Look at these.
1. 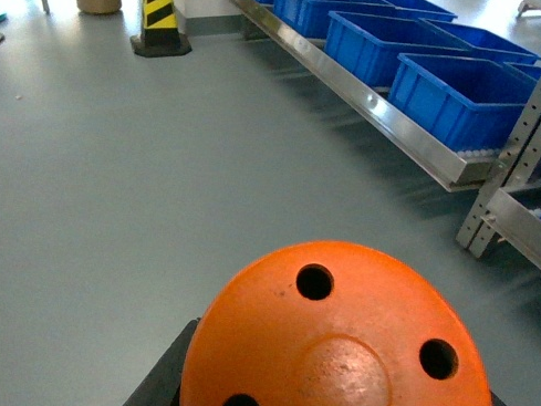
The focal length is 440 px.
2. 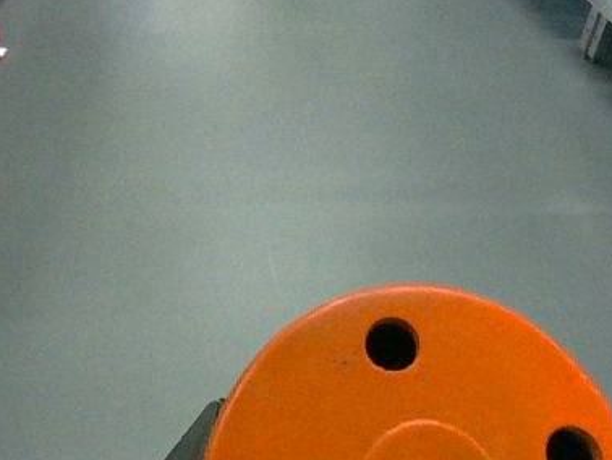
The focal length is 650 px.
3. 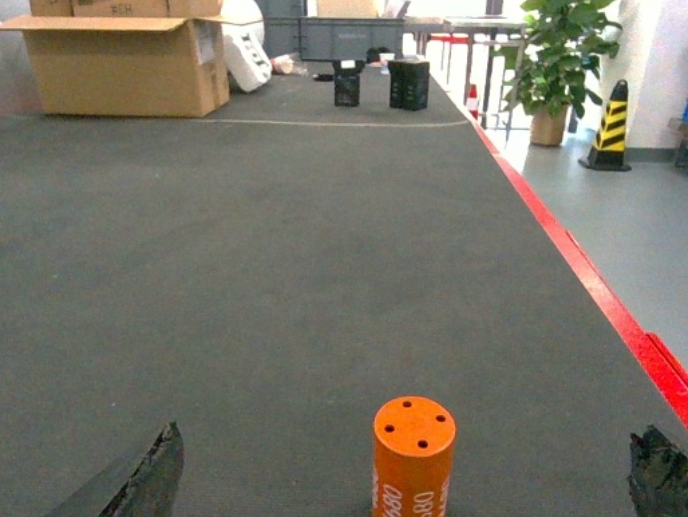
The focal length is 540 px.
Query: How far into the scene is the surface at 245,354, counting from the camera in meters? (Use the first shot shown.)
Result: Somewhere near 0.07 metres.
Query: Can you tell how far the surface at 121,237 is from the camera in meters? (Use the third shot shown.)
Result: Maybe 0.72 metres.
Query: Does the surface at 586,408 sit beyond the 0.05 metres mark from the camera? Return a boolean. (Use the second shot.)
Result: true
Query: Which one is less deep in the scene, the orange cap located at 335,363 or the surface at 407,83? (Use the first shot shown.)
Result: The orange cap located at 335,363 is closest.
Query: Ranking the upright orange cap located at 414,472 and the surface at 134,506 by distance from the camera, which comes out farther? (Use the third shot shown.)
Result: the upright orange cap located at 414,472
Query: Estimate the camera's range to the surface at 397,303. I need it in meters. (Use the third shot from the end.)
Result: Roughly 0.07 metres.
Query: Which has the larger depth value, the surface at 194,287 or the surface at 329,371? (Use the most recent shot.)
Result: I'd go with the surface at 194,287.
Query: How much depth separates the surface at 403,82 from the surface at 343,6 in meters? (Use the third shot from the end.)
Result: Depth difference is 0.46 metres.
